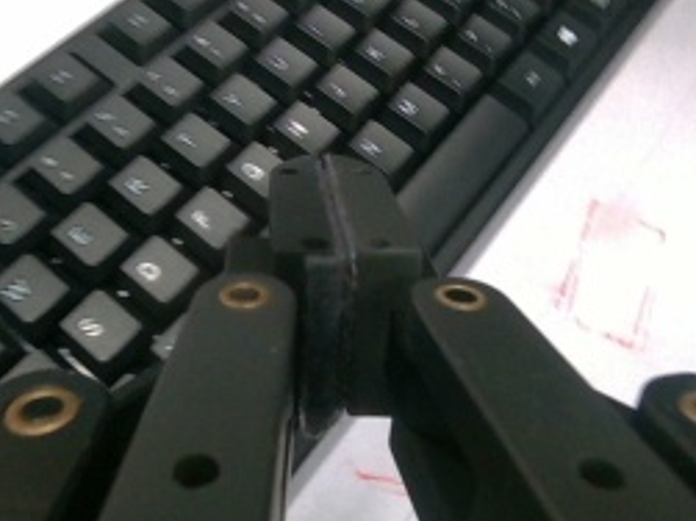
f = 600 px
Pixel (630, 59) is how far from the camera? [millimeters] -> about 228 mm
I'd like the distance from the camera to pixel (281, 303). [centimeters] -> about 7.6 cm
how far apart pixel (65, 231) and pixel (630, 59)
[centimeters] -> about 20.2 cm
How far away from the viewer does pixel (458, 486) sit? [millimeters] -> about 74 mm
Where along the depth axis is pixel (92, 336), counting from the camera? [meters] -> about 0.129 m
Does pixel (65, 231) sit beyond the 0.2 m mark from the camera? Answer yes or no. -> no
